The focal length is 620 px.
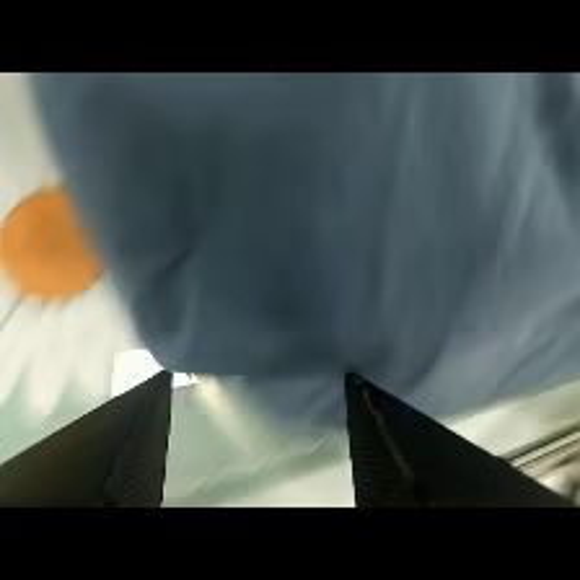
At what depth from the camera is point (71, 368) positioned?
0.722ft

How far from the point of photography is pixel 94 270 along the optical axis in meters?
0.21

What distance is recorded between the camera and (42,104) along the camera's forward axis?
184 millimetres

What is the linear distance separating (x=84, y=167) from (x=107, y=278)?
39 millimetres

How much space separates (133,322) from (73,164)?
0.201ft

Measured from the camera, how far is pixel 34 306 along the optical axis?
0.671 ft

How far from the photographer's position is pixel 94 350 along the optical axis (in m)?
0.22

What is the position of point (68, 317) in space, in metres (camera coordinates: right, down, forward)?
(-0.069, 0.006, 0.213)

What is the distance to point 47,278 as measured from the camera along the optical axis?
8.02 inches

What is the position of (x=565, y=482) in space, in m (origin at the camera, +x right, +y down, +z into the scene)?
(0.264, 0.164, 0.556)

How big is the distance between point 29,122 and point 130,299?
68 millimetres

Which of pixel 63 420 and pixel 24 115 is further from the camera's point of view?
pixel 63 420

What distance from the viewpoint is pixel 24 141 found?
0.608 feet

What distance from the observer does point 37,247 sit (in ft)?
0.65

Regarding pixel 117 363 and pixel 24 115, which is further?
pixel 117 363

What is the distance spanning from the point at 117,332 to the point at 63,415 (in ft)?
0.12

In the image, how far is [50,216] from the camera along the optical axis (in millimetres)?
197

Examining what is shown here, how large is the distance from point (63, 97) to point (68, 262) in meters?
0.05

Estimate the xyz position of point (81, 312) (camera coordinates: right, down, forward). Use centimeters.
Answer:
(-6.5, 0.4, 21.5)
